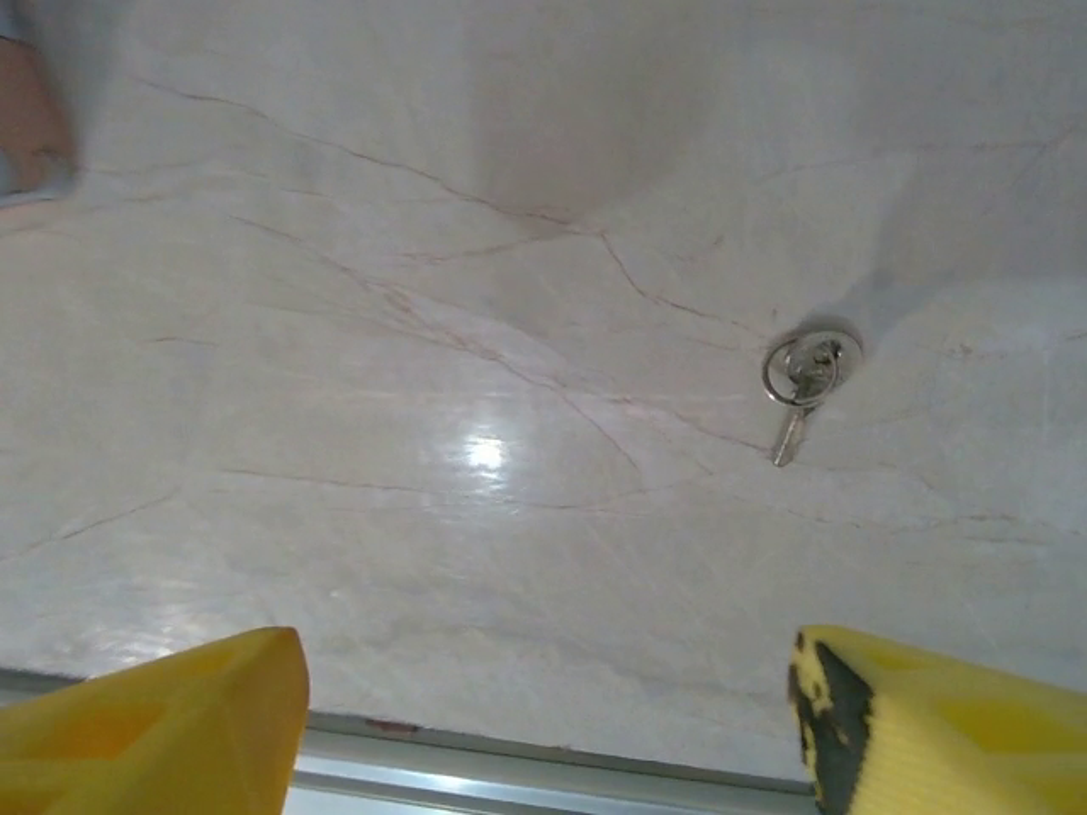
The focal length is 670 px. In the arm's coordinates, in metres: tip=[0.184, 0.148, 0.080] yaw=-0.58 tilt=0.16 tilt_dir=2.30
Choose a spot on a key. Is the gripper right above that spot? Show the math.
Key: pixel (799, 382)
Going straight down, the gripper lands at: (590, 433)
Error right in the picture ~ 0.045 m
Error up in the picture ~ 0.015 m
Picture right, in the arm's axes = (cos(yaw), sin(yaw)) = (cos(-0.58), sin(-0.58)) = (0.836, -0.548)
Picture up, in the arm's axes = (-sin(yaw), cos(yaw)) = (0.548, 0.836)
Move = error right * picture right + error up * picture up = 0.045 * (0.836, -0.548) + 0.015 * (0.548, 0.836) = (0.046, -0.012) m
Goal = tip + move = (0.184, 0.148) + (0.046, -0.012) = (0.230, 0.136) m
Length of the move = sqrt(0.046**2 + (-0.012)**2) = 0.048 m
Lined up (within 0.02 m)? 0.048 >= 0.02, so no
